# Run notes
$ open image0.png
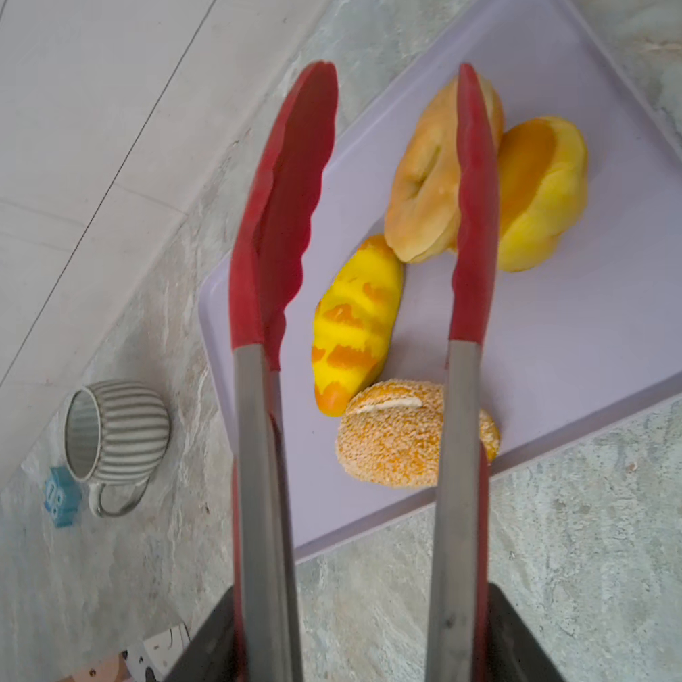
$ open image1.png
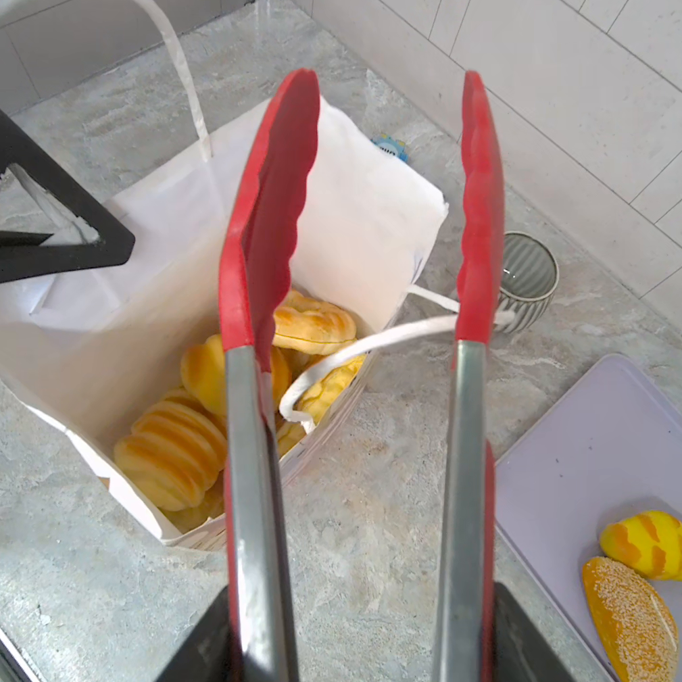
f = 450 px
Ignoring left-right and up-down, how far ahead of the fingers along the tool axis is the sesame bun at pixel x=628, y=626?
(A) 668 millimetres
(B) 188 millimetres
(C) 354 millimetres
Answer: (B)
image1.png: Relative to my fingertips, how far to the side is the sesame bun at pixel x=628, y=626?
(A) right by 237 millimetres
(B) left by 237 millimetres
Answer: (A)
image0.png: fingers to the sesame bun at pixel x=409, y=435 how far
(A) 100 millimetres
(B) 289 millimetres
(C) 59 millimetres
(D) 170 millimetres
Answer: (D)
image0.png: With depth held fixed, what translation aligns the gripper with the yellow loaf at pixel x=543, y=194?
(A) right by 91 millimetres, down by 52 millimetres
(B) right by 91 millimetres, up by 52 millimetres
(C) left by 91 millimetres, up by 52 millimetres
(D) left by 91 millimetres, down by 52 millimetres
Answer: (B)
